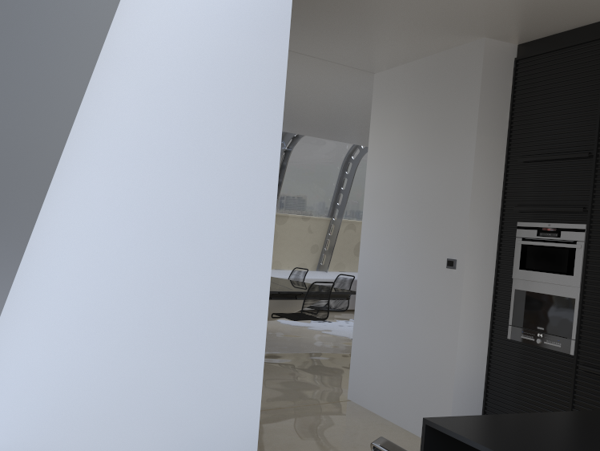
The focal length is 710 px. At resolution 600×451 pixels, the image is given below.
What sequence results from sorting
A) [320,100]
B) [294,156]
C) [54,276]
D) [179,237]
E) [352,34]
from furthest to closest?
[294,156] → [320,100] → [352,34] → [179,237] → [54,276]

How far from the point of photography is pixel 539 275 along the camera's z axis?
4721mm

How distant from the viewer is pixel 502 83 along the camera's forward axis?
5088 millimetres

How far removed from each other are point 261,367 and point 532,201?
9.27ft

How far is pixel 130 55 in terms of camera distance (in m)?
2.50

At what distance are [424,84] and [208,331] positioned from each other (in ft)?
11.8

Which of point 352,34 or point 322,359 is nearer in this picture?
point 352,34

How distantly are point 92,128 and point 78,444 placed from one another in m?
1.11

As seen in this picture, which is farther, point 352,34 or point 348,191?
point 348,191

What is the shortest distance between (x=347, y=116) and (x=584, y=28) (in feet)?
14.4

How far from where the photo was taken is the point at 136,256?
8.28 ft

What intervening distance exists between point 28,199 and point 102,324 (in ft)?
5.75

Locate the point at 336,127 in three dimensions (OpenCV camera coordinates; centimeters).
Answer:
(49, -133, 981)

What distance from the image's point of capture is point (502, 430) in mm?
2426

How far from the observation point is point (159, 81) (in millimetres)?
2544

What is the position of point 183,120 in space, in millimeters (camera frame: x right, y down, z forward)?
(-422, -378, 2584)

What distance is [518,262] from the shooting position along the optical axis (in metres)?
4.91

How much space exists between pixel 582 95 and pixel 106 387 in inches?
137

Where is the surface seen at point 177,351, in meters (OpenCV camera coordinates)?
(-0.45, 0.46, 2.59)

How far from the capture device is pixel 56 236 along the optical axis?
2.41 m

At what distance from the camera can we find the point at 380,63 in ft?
19.6

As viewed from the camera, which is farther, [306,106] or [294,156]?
[294,156]

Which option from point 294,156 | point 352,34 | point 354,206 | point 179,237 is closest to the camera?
point 179,237
